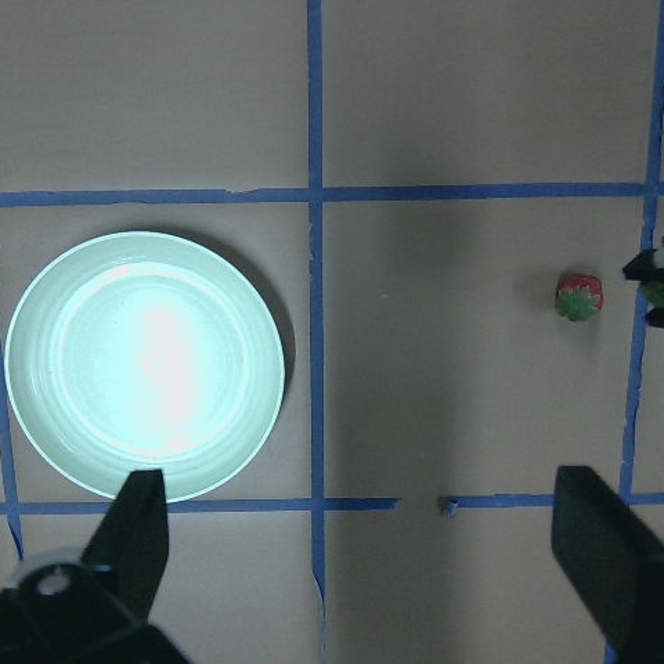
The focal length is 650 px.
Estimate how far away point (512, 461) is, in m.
0.498
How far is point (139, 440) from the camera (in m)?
0.485
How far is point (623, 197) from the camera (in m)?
0.460
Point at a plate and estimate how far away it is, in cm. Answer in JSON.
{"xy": [143, 358], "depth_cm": 47.4}
